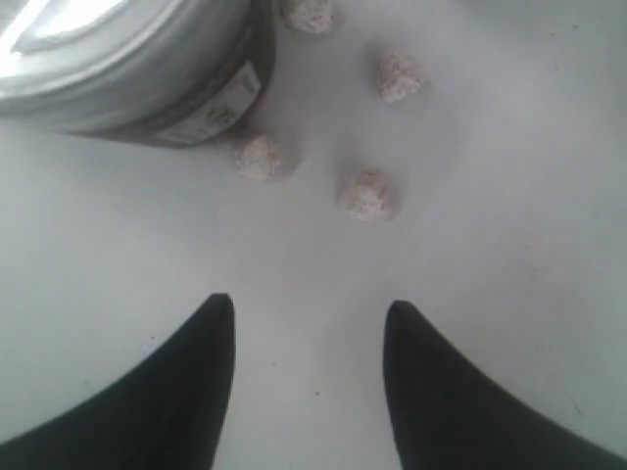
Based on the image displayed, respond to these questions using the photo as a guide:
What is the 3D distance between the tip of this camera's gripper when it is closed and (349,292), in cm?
7.3

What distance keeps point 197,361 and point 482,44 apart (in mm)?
164

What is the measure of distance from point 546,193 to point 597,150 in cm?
2.7

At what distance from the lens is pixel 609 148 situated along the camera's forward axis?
0.19 metres

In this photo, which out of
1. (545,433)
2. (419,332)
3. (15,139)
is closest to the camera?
(545,433)

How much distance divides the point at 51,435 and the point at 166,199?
0.434 feet

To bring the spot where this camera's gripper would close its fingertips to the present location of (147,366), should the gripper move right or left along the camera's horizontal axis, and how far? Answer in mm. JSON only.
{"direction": "left", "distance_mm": 28}

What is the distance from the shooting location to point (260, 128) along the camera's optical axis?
0.618 ft

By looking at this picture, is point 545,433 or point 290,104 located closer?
point 545,433

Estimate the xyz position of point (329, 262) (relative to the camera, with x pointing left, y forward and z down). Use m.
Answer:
(-0.007, 0.191, 0.020)

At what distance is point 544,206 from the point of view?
0.631 ft

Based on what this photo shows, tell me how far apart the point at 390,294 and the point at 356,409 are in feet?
0.16

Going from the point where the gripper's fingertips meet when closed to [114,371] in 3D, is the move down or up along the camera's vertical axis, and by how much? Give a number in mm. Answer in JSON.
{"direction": "down", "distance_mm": 30}

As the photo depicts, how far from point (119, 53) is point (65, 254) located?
0.13 metres

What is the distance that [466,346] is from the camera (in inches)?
7.63

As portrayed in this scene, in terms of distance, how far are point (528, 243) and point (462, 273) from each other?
2.8 cm

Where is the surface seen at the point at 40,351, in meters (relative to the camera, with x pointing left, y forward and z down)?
(0.106, 0.190, 0.054)

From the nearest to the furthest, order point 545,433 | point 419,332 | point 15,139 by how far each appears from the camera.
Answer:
point 545,433 < point 419,332 < point 15,139

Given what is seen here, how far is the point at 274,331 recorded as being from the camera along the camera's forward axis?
0.630ft

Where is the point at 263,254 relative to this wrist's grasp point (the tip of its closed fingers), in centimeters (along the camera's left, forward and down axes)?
(1.9, 7.0, -1.6)

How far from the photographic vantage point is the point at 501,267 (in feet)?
0.63

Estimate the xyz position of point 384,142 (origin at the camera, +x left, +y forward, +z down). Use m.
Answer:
(-0.028, 0.190, -0.028)

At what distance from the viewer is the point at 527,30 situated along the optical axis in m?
0.19

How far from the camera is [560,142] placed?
19.2cm

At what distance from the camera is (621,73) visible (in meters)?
0.19

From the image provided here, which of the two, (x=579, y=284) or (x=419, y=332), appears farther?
(x=579, y=284)

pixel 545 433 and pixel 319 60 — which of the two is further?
pixel 319 60
